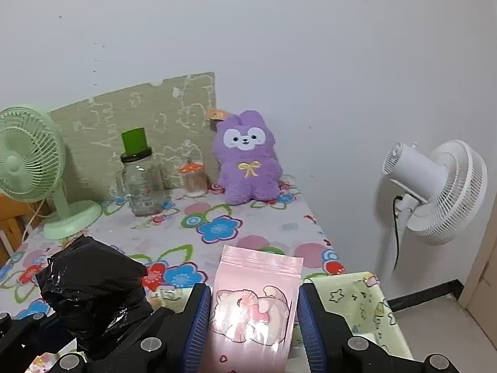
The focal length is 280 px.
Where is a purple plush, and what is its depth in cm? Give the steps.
Pixel: (244, 141)
Opposite edges: (218, 161), (274, 153)
Size in pixels = √((274 − 218)² + (161 − 153)²) = 57 px
True size ≈ 12.2 cm
Depth = focal length × true size / size in pixels = 280 × 12.2 / 57 = 59.9 cm
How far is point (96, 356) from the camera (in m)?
0.11
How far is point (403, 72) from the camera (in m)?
0.61
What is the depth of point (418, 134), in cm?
70.5
